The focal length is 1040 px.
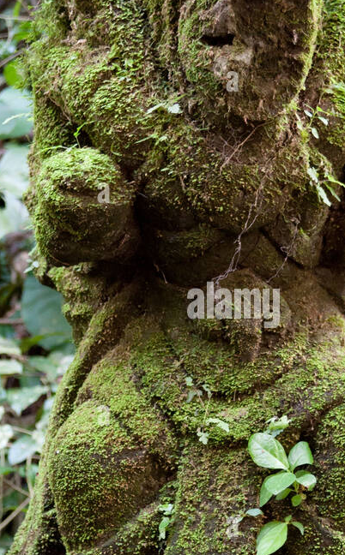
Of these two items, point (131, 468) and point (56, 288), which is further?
point (56, 288)

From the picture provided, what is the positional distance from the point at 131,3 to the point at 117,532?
1.20m

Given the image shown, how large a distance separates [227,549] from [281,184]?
0.79 metres

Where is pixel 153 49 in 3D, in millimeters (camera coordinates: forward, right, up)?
(2355, -42, 507)

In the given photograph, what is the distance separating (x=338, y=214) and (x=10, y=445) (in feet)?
7.55

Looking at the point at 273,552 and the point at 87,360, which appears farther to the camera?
the point at 87,360

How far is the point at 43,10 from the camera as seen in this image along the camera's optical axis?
2.65 meters

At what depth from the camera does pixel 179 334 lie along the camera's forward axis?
2.41 metres

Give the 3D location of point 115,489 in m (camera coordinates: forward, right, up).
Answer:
(2.21, -0.12, -0.45)

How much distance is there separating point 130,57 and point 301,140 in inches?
16.7

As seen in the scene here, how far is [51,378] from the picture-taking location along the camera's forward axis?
456 centimetres

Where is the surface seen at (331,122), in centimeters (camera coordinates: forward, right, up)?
(233, 36, 34)

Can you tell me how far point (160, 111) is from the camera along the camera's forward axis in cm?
227

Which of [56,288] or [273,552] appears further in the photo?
[56,288]

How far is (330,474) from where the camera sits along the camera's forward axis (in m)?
2.16

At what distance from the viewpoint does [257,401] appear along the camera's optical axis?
2.26 metres

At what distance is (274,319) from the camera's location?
2345 mm

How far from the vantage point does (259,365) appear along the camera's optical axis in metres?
2.31

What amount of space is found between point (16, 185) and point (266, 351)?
2.14 m

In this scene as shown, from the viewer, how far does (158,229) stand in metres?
2.39

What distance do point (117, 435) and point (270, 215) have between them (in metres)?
0.59
